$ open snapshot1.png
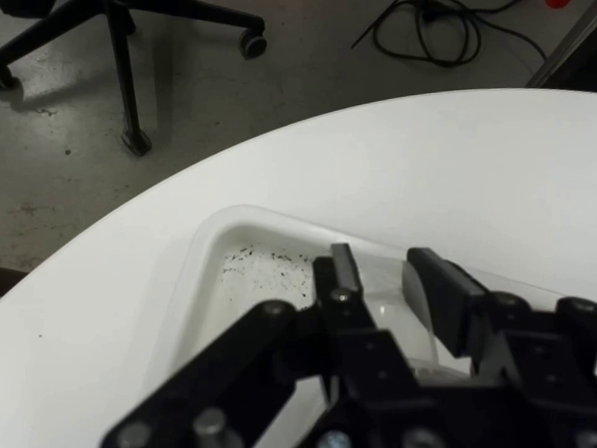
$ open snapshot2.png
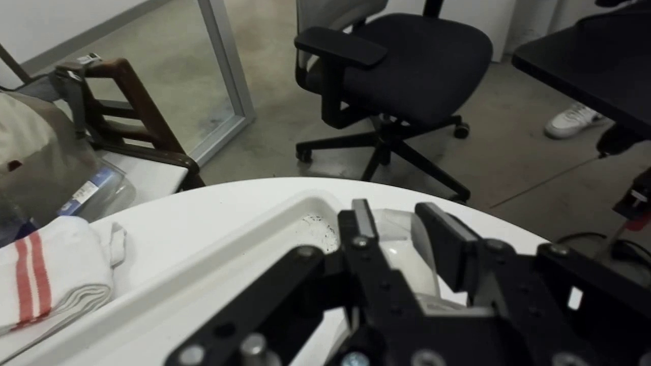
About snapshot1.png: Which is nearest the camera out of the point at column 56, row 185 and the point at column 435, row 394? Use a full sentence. For the point at column 56, row 185 versus the point at column 435, row 394, closer to the camera is the point at column 435, row 394.
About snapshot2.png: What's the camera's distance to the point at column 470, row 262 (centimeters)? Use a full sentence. The camera sees the point at column 470, row 262 at a depth of 10.9 centimeters.
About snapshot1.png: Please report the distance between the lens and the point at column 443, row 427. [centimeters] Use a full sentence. The range from the camera to the point at column 443, row 427 is 7.5 centimeters.
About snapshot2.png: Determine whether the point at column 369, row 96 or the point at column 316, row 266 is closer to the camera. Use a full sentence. Comparing the point at column 369, row 96 with the point at column 316, row 266, the nearer to the camera is the point at column 316, row 266.
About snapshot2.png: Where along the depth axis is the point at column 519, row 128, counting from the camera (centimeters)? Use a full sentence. The camera is separated from the point at column 519, row 128 by 161.1 centimeters.
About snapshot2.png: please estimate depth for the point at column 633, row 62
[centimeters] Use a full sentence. The point at column 633, row 62 is at a depth of 42.6 centimeters.
